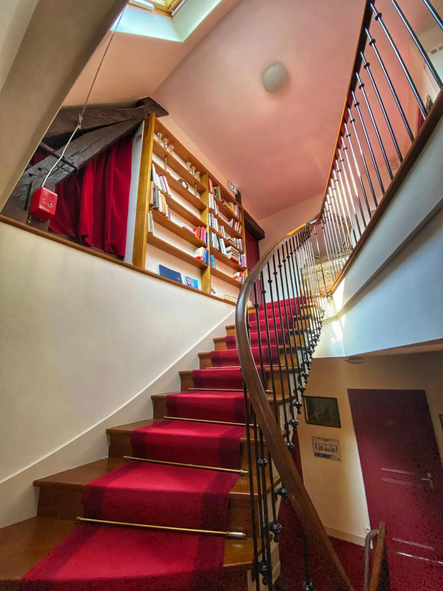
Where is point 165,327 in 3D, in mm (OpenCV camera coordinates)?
(-497, 287, 2162)

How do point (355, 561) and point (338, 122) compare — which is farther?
point (338, 122)

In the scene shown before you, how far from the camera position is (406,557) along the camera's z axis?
2463mm

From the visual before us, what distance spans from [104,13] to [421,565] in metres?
4.41

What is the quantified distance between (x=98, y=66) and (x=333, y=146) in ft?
10.4

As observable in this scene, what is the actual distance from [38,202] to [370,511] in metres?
4.26

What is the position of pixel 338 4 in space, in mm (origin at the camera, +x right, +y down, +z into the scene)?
(1182, -2934, 2455)

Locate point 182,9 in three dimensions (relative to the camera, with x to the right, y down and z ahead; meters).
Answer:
(-0.42, -3.04, 2.59)

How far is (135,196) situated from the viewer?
251 centimetres

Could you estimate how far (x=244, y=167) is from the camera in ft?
13.8

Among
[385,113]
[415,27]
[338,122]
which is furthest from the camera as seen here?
[338,122]

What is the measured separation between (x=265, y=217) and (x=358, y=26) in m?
3.02

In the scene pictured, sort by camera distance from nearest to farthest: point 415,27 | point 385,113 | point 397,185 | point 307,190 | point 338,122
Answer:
point 397,185 < point 385,113 < point 415,27 < point 338,122 < point 307,190

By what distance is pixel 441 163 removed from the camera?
792mm

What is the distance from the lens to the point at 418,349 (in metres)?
2.00

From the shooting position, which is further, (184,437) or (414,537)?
(414,537)

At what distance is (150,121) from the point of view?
2801mm

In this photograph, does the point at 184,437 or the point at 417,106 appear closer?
the point at 184,437

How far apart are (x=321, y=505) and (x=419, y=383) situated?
1.92 metres

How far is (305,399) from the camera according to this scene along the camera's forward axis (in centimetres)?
347

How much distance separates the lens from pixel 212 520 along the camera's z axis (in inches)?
38.8

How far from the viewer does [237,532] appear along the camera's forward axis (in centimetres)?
97

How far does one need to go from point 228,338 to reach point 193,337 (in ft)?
1.15
